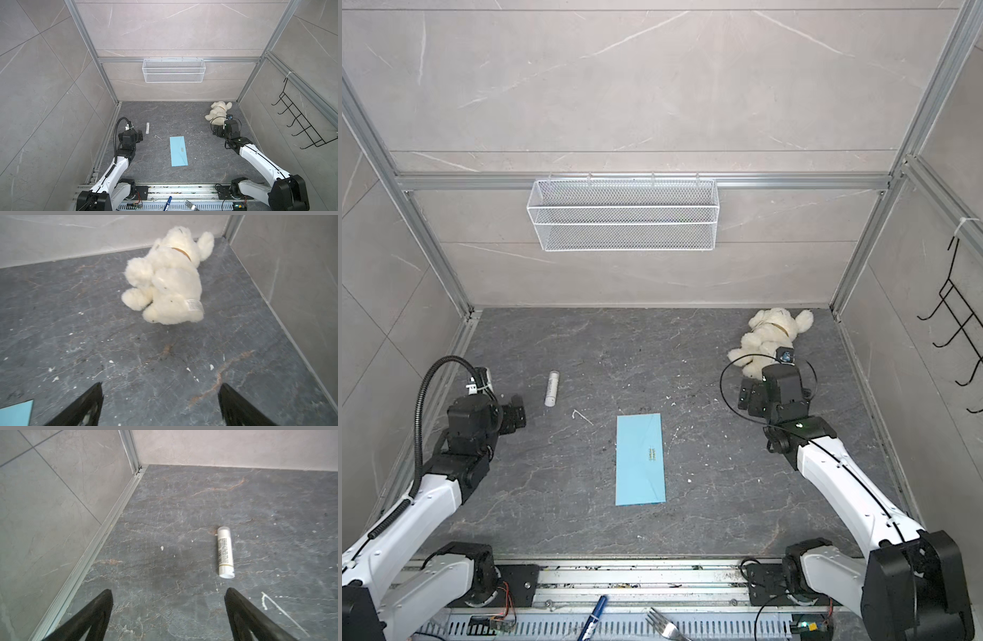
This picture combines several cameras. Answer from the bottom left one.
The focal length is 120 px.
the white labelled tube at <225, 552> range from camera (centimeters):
23
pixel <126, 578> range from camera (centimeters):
24
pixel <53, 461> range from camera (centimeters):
25
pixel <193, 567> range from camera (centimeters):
24
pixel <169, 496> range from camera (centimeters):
36
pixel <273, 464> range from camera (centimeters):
39
